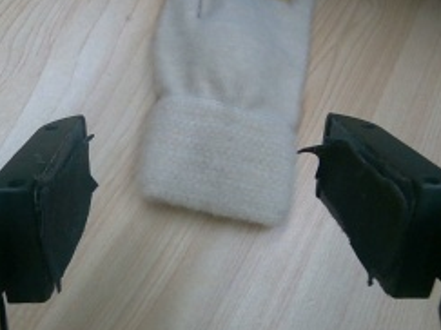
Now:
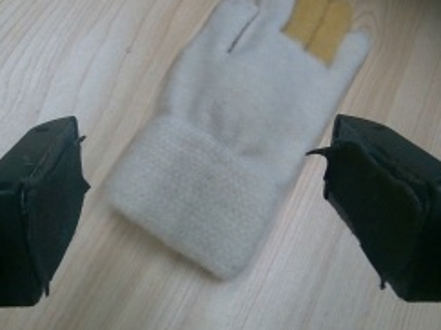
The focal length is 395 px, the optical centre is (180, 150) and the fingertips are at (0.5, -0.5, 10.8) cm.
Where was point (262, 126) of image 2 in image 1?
[257, 75]
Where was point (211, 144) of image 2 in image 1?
[219, 108]
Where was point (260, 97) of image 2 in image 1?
[246, 49]
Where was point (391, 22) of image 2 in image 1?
out of view
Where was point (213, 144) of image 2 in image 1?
[221, 107]
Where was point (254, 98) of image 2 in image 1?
[242, 52]
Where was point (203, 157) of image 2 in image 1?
[217, 123]
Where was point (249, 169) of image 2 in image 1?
[261, 119]
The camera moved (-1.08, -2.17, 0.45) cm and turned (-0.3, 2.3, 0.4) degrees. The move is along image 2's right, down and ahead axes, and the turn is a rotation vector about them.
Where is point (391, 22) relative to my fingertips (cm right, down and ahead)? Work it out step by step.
Same point in image 1: out of view, so can't triangulate
Depth by eye ~ 27.6 cm
Right of the camera ~ 14.9 cm
Down from the camera ~ -9.0 cm
From the fingertips = (right, down, depth) - fingertips = (14.9, -9.0, 27.6) - (0.5, -0.5, 10.8) = (14.4, -8.5, 16.8) cm
If I closed now, would that point be between the fingertips? no
